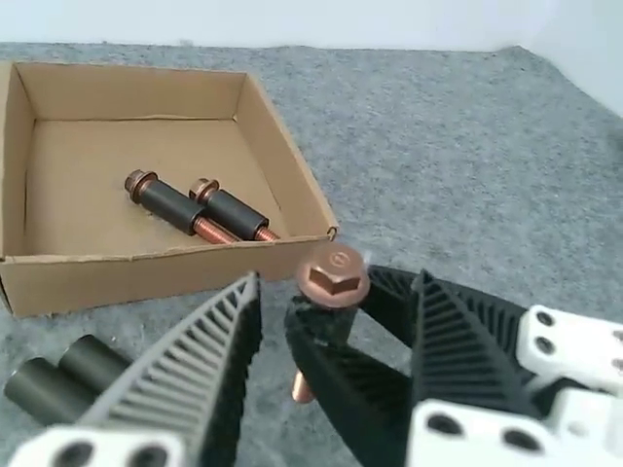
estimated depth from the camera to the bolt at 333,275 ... 11.6 cm
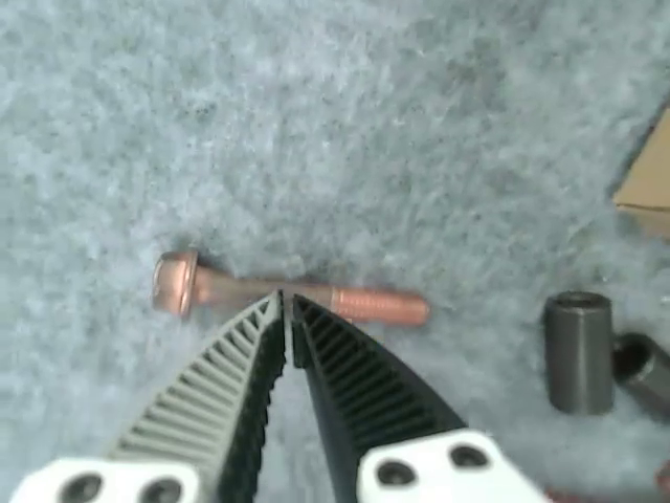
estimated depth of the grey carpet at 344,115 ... 12.4 cm
